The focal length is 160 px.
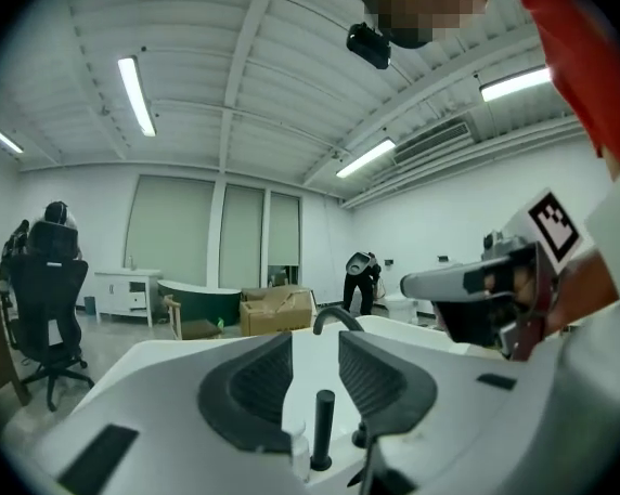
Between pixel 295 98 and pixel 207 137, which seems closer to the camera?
pixel 295 98

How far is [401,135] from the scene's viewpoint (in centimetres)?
212.5

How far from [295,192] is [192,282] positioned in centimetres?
293.5

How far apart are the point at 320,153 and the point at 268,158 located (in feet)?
3.351

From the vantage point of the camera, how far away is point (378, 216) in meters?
3.738

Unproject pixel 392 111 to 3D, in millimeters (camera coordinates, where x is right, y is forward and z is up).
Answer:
(1008, 1530, 1685)

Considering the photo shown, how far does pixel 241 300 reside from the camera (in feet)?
8.390

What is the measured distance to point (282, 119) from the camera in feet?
6.656

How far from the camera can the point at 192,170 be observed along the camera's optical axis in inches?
108.52

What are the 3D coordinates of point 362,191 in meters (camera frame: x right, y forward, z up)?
(1.377, 4.056, 1.487)

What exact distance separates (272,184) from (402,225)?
2992mm

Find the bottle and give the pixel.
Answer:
[300, 451]

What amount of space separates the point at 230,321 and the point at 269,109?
3215 millimetres

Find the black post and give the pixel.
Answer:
(323,426)

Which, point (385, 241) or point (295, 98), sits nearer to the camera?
point (295, 98)

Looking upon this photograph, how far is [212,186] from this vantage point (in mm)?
3015

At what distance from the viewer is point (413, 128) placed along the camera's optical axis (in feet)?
6.293

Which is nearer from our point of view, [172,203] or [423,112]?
[423,112]

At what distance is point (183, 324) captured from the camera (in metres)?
1.186
